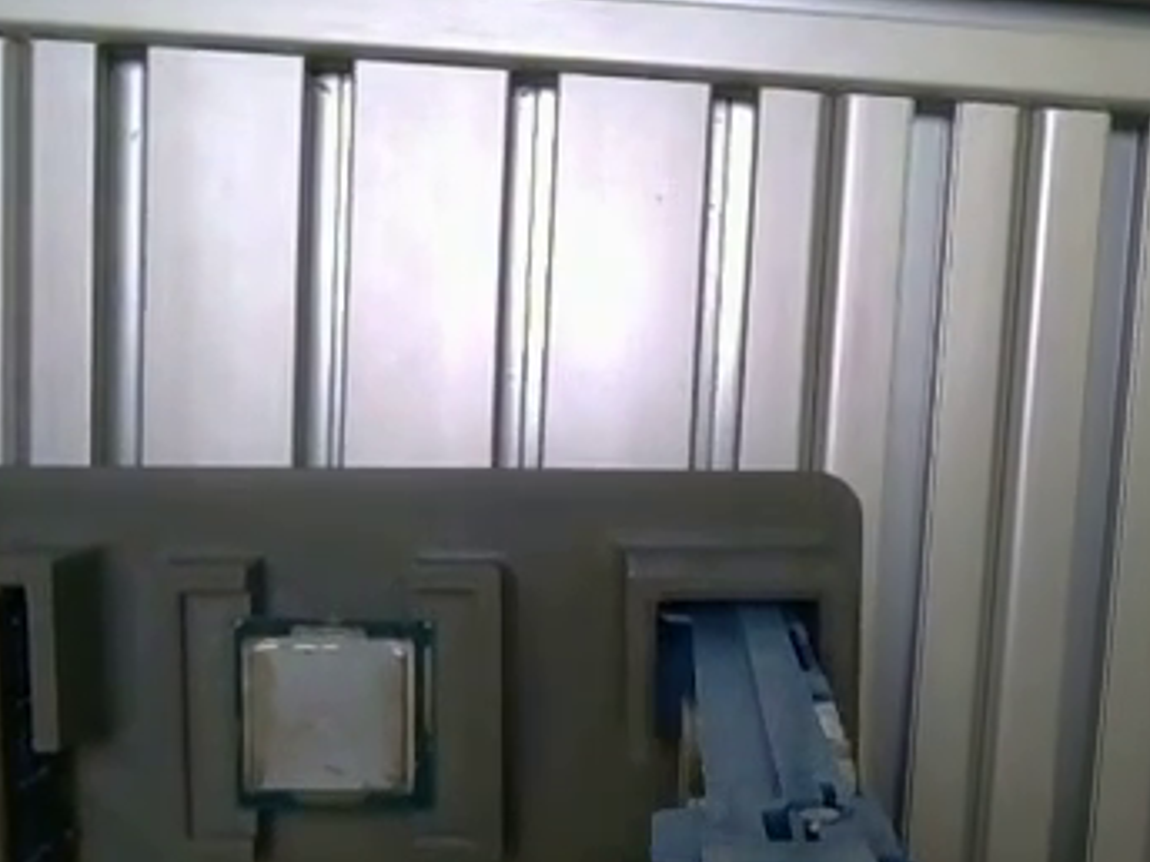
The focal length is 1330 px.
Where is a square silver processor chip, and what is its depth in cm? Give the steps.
Position in the image: (325, 693)
Endpoints: (242, 713), (416, 713)
Size in pixels = 416 - 242 = 174 px
True size ≈ 3.2 cm
Distance = focal length * true size / size in pixels = 1330 * 3.2 / 174 = 24.5 cm
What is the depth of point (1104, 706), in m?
0.27
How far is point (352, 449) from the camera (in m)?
0.26
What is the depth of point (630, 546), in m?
0.26
